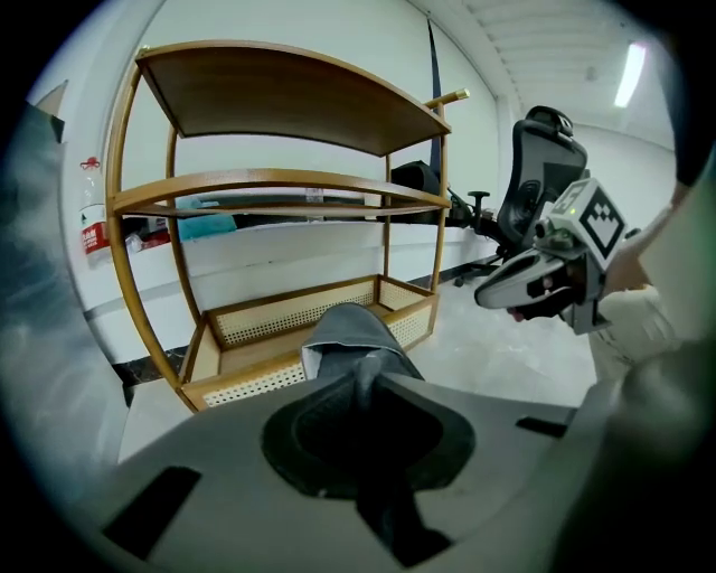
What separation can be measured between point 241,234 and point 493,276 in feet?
1.748

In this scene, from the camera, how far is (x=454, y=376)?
42.0 centimetres

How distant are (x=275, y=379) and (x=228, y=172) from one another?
312 millimetres

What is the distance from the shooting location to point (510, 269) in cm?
16.2

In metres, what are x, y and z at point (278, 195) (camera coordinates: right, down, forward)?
(-0.307, -0.344, 0.550)

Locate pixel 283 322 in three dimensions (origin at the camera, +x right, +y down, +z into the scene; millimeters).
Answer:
(-256, 121, 531)

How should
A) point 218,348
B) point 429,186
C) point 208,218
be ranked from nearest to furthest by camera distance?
point 208,218, point 218,348, point 429,186

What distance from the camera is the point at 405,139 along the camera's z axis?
0.395 metres

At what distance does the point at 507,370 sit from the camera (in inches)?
15.83

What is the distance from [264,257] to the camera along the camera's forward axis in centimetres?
43.8

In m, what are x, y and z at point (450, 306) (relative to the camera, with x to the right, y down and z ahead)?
(0.473, 0.101, 0.819)

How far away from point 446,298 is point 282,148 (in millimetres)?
1072

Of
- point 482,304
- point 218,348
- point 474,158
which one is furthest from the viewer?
point 474,158

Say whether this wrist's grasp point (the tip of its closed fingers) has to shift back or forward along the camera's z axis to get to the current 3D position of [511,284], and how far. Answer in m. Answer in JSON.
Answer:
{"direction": "forward", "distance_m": 0.028}

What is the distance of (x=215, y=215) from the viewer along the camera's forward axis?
349 millimetres

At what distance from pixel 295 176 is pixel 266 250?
0.311 meters

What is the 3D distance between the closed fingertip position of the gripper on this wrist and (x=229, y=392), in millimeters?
269

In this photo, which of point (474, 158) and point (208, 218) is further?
point (474, 158)

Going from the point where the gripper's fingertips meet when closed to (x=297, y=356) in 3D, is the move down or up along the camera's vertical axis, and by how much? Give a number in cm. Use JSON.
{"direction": "down", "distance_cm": 6.5}

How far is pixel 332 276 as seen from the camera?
60.3cm

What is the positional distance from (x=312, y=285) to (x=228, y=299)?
269 mm

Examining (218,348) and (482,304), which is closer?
(482,304)

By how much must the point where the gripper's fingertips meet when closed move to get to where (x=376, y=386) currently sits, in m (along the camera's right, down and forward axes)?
(0.003, 0.011, -0.011)

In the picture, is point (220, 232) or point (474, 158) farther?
point (474, 158)

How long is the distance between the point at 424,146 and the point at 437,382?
1.372 metres

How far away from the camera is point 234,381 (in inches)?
8.24

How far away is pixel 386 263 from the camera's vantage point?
0.681m
